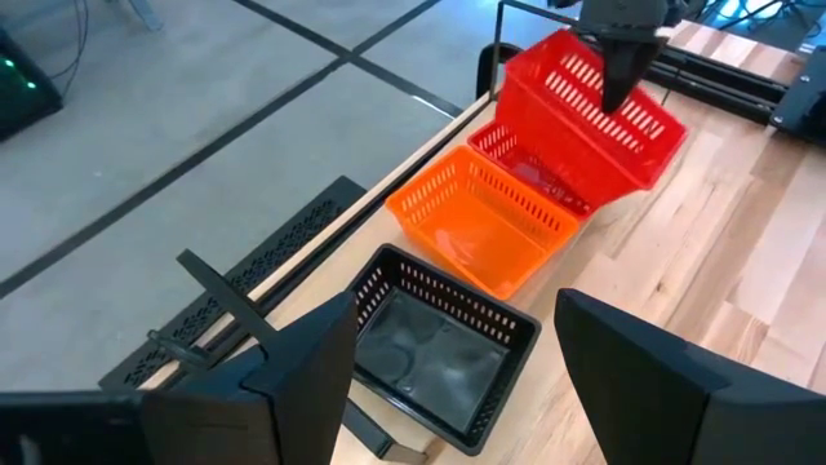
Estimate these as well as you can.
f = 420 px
Measured only along the gripper's pointing direction, how far away from the fingertips is the black basket near [439, 348]?
[A] 9 inches
[B] 3 inches
[C] 16 inches
[D] 6 inches
[A]
Estimate the vertical offset, in the end effector's frame, from the end-effector axis to the black basket near [439, 348].
[A] down by 7 inches
[B] up by 7 inches
[A]
